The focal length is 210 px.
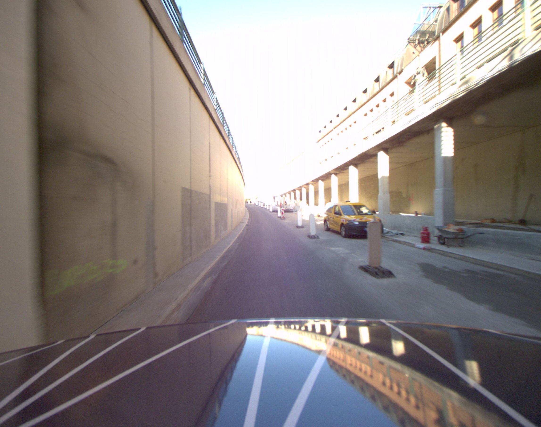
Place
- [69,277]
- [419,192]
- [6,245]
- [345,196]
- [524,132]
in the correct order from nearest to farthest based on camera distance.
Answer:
[6,245] → [69,277] → [524,132] → [419,192] → [345,196]

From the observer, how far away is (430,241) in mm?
7751

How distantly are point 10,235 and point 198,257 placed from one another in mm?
5069

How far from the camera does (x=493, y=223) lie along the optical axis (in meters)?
9.94

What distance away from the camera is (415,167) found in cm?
1611

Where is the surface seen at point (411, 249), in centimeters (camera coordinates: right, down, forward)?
(534, 134, 807)

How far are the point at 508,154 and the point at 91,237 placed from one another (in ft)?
51.0

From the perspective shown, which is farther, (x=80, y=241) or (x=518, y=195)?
(x=518, y=195)

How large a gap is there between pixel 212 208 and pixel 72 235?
6.20 m

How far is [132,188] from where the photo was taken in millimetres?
3411

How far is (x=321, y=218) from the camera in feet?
74.4

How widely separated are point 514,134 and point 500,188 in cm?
250

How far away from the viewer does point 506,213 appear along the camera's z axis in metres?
10.2

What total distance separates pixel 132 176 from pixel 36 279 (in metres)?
1.84

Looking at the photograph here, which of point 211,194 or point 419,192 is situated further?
point 419,192

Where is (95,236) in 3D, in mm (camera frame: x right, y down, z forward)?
(-2167, 286, 2677)

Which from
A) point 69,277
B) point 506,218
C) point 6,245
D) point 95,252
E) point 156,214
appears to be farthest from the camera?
point 506,218

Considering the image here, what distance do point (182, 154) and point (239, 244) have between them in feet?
18.1

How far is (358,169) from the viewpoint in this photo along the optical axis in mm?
18810

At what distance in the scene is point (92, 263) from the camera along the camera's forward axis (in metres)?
2.65

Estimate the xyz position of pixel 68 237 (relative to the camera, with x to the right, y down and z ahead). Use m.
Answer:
(-2.16, 0.26, 2.32)

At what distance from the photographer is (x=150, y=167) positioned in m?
3.94

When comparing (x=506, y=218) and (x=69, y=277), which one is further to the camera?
(x=506, y=218)
